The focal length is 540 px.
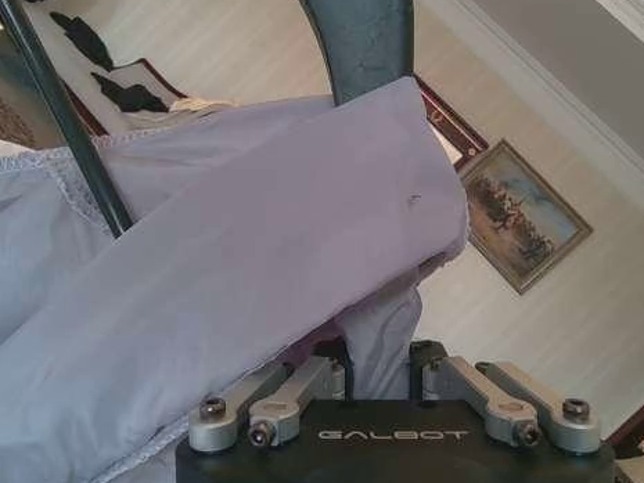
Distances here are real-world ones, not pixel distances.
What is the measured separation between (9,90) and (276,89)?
63.19 inches

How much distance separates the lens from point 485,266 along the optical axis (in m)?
3.46

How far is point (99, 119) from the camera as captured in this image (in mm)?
3114

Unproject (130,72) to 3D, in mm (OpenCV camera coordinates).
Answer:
(-1338, -1188, 3824)

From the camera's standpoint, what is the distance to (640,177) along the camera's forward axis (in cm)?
333.4

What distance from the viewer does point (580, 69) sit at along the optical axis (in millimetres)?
3086

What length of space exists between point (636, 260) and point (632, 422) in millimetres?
986

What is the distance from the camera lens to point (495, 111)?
11.538 feet

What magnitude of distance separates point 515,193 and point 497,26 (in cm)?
112.1

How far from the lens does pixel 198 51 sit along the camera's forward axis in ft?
12.77

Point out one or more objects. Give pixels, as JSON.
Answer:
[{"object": "jacket", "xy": [190, 309]}]

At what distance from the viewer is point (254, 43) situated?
12.562 feet

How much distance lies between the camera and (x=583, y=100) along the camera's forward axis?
131.12 inches

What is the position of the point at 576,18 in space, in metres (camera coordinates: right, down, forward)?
(1.333, -1.169, 2.729)

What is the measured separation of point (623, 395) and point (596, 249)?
2.992ft
